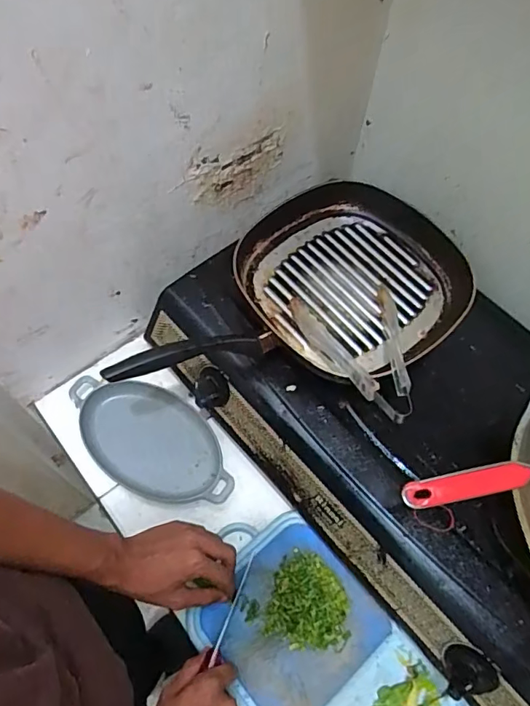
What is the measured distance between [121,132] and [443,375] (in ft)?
1.509

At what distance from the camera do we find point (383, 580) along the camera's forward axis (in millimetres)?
572

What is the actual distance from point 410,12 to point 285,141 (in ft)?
0.688

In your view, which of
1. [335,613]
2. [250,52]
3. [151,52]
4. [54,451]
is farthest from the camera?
[54,451]

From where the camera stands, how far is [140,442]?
2.288 feet

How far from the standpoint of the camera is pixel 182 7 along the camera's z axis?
1.441ft

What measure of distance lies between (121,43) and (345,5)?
282 mm

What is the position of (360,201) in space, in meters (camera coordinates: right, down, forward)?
(0.132, -0.211, 0.700)

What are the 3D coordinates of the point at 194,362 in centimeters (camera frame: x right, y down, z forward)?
(-9.4, 1.3, 67.4)

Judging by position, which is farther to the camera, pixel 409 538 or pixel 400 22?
pixel 400 22

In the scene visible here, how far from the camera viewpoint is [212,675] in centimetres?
51.5

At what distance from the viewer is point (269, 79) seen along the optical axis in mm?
569

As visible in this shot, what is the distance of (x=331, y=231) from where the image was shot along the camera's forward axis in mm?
686

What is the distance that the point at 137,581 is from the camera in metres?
0.520

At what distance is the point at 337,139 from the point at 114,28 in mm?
413

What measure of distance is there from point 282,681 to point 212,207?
0.575 metres

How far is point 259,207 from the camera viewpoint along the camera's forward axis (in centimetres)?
74.1

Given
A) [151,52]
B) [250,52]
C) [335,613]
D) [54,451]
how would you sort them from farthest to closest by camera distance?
[54,451] > [335,613] > [250,52] > [151,52]

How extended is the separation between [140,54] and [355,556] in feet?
1.851

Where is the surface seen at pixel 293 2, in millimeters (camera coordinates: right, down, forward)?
(29, -357, 513)

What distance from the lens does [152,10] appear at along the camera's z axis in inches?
16.70

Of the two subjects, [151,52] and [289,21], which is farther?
[289,21]

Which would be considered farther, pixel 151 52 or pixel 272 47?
pixel 272 47
